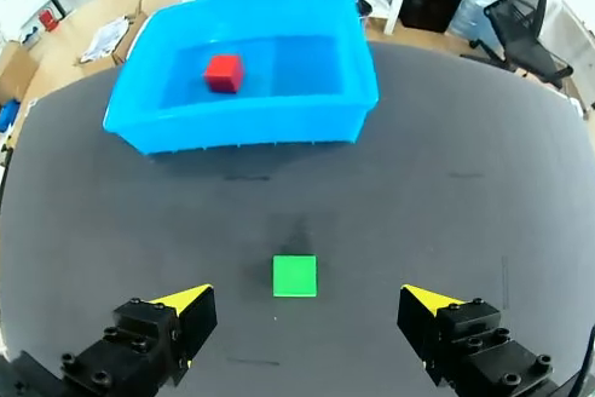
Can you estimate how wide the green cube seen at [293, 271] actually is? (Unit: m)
0.029

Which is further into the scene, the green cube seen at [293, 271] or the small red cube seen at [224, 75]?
small red cube

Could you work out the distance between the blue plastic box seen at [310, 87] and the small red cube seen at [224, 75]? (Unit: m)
0.086

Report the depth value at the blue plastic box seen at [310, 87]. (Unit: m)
0.240

